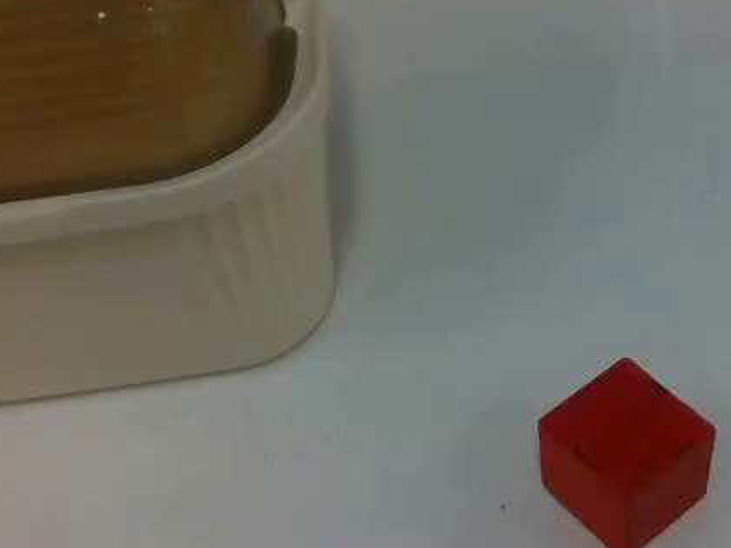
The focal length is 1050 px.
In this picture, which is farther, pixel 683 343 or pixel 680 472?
pixel 683 343

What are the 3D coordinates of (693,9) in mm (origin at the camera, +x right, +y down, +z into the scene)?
(204, -164, 658)

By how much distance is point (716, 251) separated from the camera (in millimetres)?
518

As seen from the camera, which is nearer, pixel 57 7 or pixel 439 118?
pixel 57 7

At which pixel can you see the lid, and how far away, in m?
(49, 37), 0.397 m

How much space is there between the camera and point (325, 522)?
0.45 metres

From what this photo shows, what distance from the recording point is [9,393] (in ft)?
1.66

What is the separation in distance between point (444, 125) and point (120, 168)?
25.6cm

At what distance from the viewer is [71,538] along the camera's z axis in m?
0.46

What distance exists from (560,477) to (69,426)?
234 millimetres

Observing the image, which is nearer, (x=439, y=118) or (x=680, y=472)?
(x=680, y=472)

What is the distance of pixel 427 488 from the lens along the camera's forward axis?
0.45 meters

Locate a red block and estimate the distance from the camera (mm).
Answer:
(626, 455), 391 mm

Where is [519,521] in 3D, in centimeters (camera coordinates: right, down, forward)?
(6.4, 10.3, 43.2)

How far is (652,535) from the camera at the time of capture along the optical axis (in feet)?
1.35

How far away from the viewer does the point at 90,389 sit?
0.51 metres

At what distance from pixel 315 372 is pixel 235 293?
0.211ft

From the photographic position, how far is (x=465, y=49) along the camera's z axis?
2.179ft
